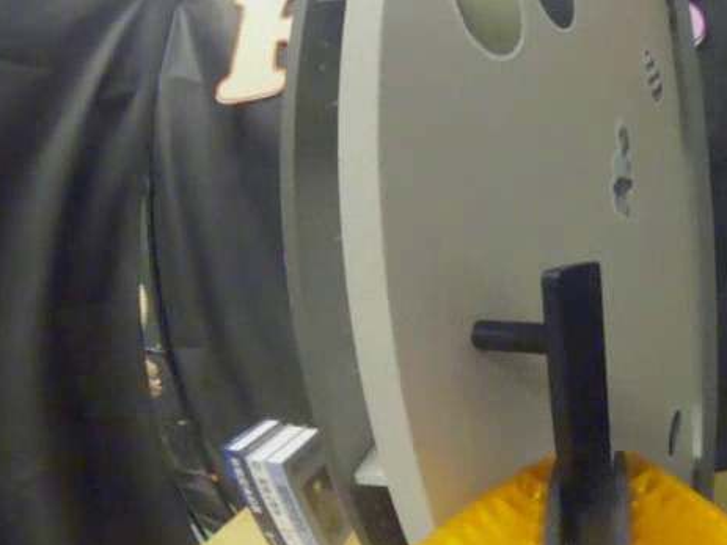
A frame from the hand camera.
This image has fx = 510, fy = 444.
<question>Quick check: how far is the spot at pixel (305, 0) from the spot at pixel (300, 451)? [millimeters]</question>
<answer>692 millimeters or so.</answer>
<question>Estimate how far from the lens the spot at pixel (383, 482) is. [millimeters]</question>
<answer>It's about 505 millimeters away.</answer>
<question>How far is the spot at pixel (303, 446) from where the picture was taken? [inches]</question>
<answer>31.0 inches.</answer>
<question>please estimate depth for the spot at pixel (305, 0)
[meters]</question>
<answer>Looks like 0.462 meters.</answer>
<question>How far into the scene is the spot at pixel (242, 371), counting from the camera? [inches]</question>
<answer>Roughly 41.7 inches from the viewpoint.</answer>
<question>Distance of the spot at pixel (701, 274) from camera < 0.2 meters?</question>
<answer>Nope</answer>
